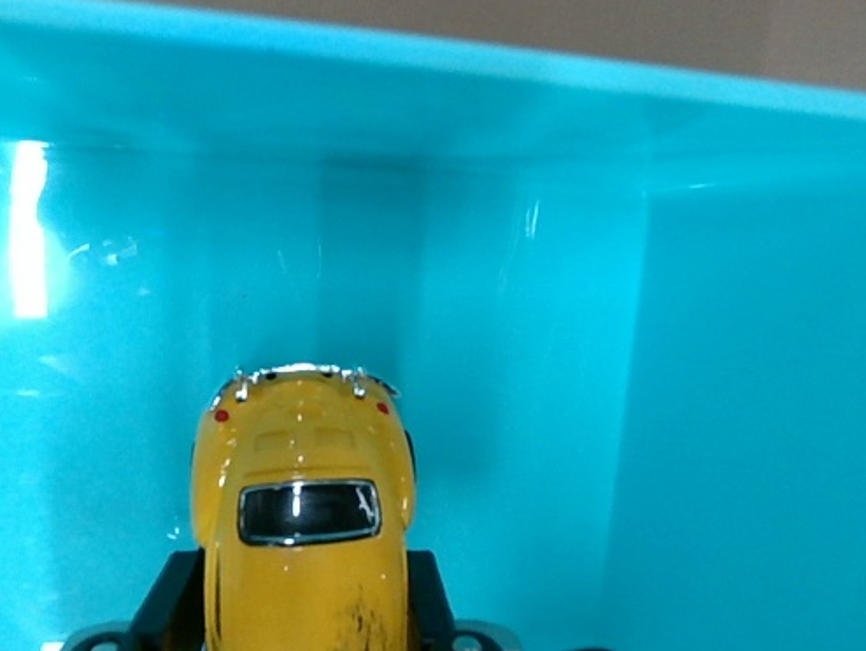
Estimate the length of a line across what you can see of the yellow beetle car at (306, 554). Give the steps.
Physical size ≈ 3.8 cm
Edge pixels: (205, 554), (405, 554)
Size in pixels = 405 - 205 = 200 px
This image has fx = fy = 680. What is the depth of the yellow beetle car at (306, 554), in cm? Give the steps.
Distance = focal length · physical size / size in pixels = 680 · 3.8 / 200 = 12.9 cm
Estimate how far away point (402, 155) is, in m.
0.18
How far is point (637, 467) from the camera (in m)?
0.23
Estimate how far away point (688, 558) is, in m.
0.21
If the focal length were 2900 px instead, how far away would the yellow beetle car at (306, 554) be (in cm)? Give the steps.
Distance = focal length · physical size / size in pixels = 2900 · 3.8 / 200 = 55.1 cm
